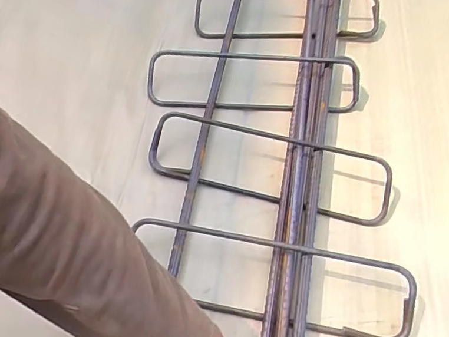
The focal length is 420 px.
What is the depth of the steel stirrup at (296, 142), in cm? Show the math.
Edges: (153, 137), (390, 195)
Actual size ≈ 30.2 cm
Size in the image = √((390 − 153)² + (195 − 137)²) = 244 px
Distance from the camera = focal length × actual size / size in the image = 420 × 30.2 / 244 = 52.0 cm
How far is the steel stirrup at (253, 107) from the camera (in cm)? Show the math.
Edges: (147, 76), (360, 83)
Actual size ≈ 31.0 cm
Size in the image = √((360 − 147)² + (83 − 76)²) = 213 px
Distance from the camera = focal length × actual size / size in the image = 420 × 31.0 / 213 = 61.1 cm
